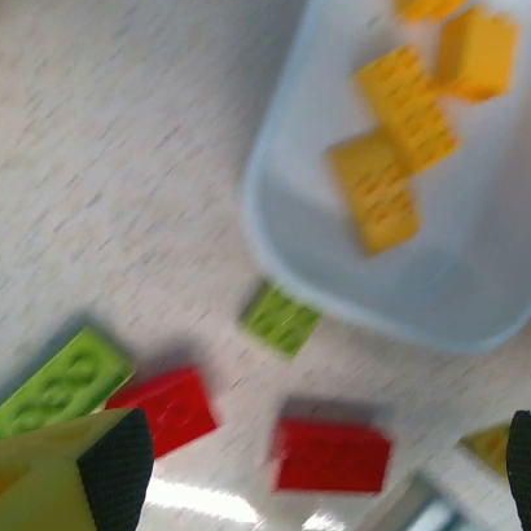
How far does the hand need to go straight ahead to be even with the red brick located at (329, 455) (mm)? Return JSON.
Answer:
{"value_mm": 121}
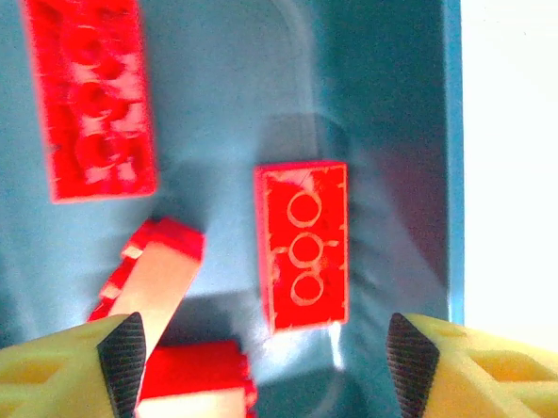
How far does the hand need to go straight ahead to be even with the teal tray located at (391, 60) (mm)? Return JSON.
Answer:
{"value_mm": 50}
